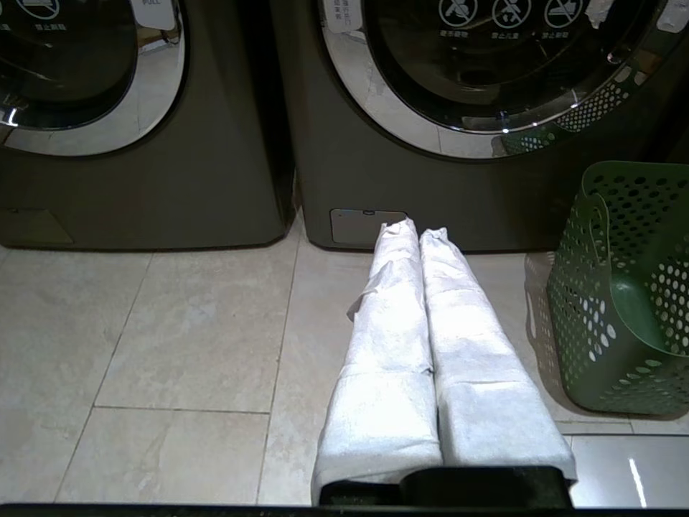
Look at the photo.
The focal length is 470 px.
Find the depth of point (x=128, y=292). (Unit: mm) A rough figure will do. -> ~1074 millimetres
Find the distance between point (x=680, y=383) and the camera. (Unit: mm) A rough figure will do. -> ~657 millimetres
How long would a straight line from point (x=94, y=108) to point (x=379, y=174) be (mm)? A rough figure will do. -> ~501 millimetres
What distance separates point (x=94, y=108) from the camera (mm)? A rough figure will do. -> ~810 millimetres
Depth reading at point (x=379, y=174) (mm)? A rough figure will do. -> ~887 millimetres
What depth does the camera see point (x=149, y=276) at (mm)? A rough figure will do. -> ~1097 millimetres
